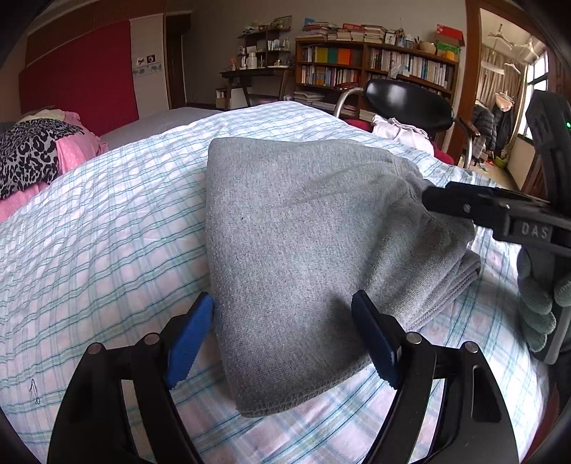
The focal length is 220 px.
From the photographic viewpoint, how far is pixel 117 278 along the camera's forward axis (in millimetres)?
162

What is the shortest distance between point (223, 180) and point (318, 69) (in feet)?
7.828

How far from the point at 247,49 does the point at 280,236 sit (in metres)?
3.403

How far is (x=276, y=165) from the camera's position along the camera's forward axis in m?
0.188

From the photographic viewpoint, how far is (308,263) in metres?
0.130

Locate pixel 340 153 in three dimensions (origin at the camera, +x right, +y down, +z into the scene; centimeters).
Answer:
(6.0, -8.6, 21.3)

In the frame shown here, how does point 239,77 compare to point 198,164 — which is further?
point 239,77

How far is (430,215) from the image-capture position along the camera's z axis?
168mm

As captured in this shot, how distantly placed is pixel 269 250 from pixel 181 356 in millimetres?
78

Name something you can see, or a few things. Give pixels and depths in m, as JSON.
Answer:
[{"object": "checked bedspread", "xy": [100, 228], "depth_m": 0.219}, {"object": "folded grey pants", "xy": [307, 250], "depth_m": 0.135}]

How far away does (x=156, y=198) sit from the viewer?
0.864ft

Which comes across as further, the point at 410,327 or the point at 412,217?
the point at 412,217

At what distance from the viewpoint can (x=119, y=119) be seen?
2.068 m

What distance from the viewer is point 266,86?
2.593 meters

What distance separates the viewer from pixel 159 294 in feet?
0.509

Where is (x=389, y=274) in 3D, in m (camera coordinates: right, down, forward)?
(0.071, 0.026, 0.133)

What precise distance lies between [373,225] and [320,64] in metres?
2.330
